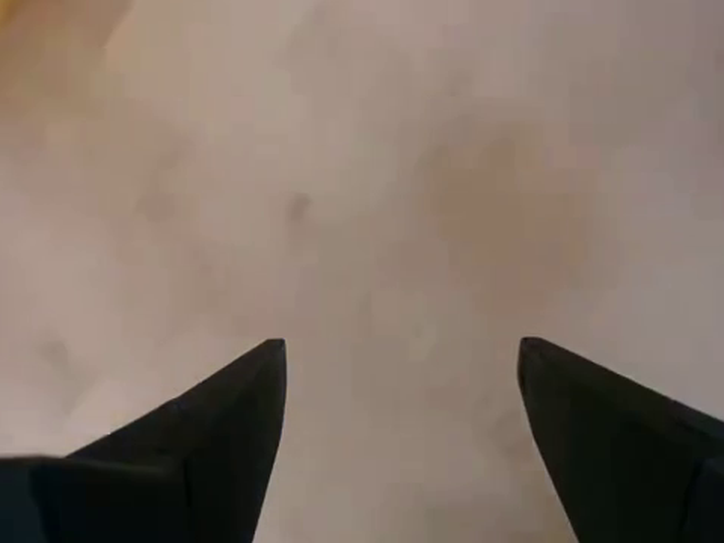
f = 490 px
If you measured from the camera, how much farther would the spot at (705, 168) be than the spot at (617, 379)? By about 5.9 cm.
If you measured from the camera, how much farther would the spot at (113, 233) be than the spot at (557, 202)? By about 3.4 cm.
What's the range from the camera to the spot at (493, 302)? The depth is 16.3 cm.
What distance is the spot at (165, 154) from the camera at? It's roughly 17.4 cm from the lens.
